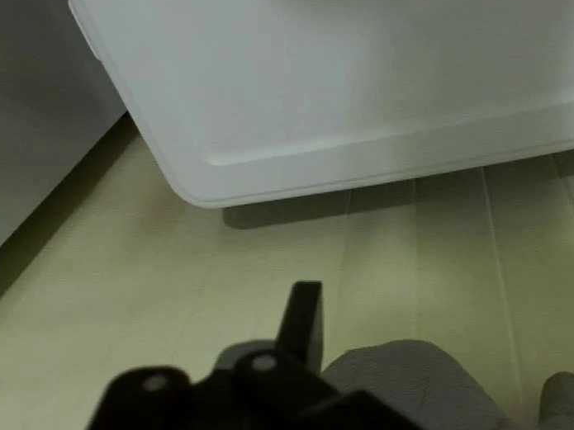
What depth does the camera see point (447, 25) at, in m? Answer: 0.512 m
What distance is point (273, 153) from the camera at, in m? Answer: 0.614 m
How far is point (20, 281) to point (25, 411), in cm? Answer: 26.5 cm
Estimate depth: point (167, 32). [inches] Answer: 22.2 in
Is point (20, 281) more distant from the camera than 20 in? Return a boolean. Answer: True
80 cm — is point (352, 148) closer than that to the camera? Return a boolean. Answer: True
